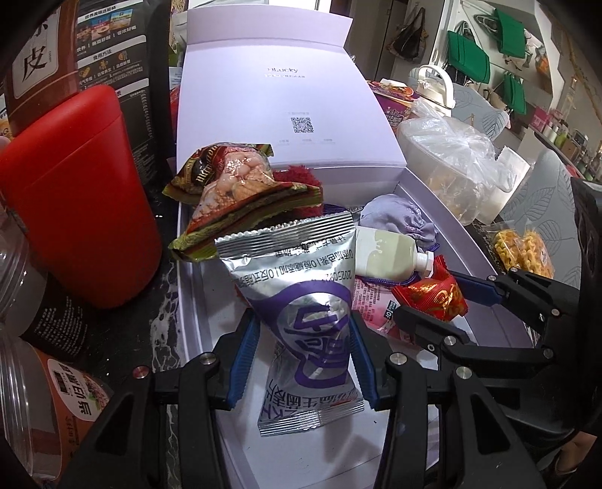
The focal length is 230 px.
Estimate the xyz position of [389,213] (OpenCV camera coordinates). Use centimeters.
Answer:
(8.1, -3.7, 19.7)

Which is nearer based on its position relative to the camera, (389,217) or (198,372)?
(198,372)

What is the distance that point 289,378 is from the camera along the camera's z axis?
10.2 cm

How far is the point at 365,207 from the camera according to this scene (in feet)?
0.72

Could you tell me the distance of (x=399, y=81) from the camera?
158.9cm

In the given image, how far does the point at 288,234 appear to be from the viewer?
0.10 metres

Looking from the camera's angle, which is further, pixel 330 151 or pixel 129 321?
pixel 330 151

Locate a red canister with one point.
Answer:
(75, 187)

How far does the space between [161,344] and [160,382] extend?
0.09 metres

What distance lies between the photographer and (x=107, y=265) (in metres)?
0.12

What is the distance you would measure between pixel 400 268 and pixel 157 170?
0.853 ft

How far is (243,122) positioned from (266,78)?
0.07 meters

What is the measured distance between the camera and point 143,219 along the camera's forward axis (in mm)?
142

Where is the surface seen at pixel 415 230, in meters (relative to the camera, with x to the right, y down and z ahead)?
(0.103, -0.022, 0.186)

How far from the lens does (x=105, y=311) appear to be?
138 millimetres

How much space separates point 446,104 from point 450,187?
26.1 cm

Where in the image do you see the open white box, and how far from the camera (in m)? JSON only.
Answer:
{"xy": [467, 240], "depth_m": 0.166}

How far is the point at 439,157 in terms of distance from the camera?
0.19m

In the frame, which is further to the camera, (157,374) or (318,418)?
(318,418)
